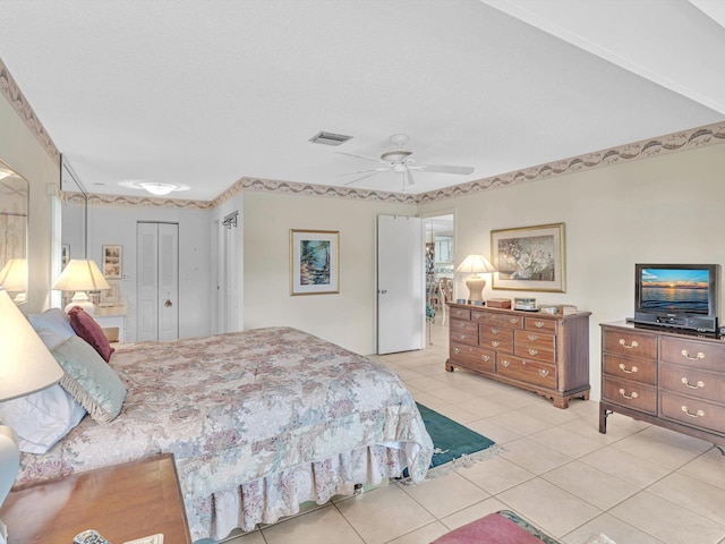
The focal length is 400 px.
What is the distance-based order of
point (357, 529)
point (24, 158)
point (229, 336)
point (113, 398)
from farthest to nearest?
point (229, 336), point (24, 158), point (357, 529), point (113, 398)

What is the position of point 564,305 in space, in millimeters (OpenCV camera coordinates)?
(2056, 340, 4051)

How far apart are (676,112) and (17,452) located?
3935mm

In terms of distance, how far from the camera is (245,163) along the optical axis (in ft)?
13.9

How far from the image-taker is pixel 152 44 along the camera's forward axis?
6.40 feet

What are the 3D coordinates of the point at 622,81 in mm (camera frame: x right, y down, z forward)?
(1503, -1103, 2303)

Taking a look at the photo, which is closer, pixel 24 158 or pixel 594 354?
pixel 24 158

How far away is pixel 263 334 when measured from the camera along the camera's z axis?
3.55m

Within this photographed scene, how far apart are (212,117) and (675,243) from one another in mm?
3829

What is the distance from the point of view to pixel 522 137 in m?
3.36

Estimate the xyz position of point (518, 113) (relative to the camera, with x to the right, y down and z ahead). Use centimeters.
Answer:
(110, -112, 281)

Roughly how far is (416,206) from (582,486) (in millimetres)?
4495

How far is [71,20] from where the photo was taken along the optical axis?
176cm

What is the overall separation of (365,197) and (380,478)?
4.10 metres

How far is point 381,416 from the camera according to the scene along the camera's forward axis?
2.28m

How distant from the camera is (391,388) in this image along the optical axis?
234 cm

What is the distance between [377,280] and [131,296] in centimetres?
384

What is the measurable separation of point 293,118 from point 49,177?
7.07 feet

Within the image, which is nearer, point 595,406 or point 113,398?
point 113,398

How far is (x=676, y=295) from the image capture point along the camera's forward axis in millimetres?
3162

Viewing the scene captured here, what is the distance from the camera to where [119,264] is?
20.0 feet

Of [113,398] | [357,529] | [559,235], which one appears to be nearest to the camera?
[113,398]

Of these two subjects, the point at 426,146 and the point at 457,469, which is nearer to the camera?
the point at 457,469
